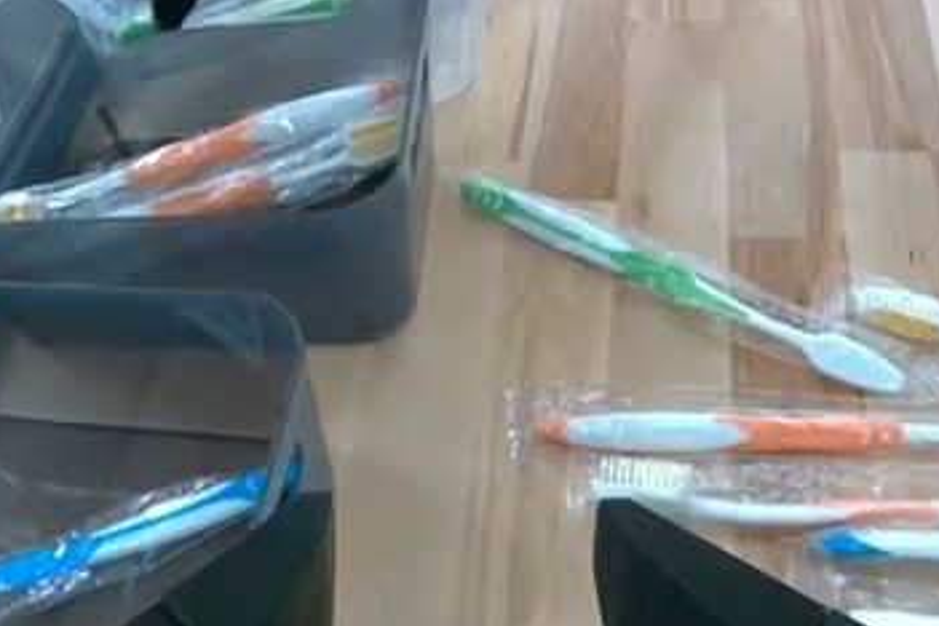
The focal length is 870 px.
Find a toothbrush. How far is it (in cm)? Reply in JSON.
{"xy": [536, 215], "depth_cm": 37.2}
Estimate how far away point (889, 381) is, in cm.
30.6
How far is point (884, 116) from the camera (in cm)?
37.5
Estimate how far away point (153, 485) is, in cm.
33.5
